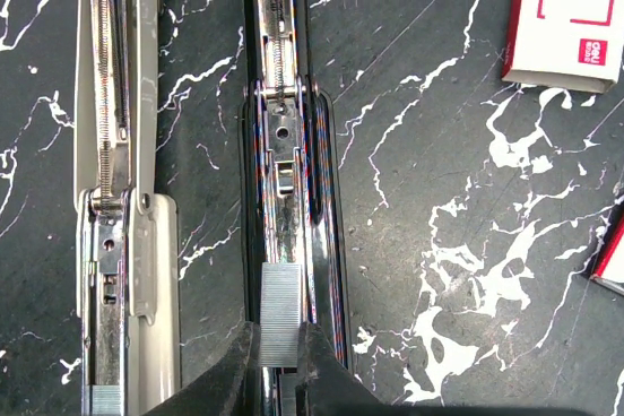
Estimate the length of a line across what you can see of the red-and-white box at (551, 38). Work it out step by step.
Real size ≈ 4.1 cm
Endpoints: (507, 33), (622, 47)
Size in the image = sqrt((622 - 507)^2 + (47 - 33)^2) = 116 px
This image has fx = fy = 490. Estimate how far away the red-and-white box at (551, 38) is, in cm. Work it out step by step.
Distance = focal length * real size / size in the image = 490 * 4.1 / 116 = 17.3 cm
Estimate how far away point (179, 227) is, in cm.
19.8
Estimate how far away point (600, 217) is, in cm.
18.7
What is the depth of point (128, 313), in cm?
17.1
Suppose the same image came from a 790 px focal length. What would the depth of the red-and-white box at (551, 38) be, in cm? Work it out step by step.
Distance = focal length * real size / size in the image = 790 * 4.1 / 116 = 27.9 cm
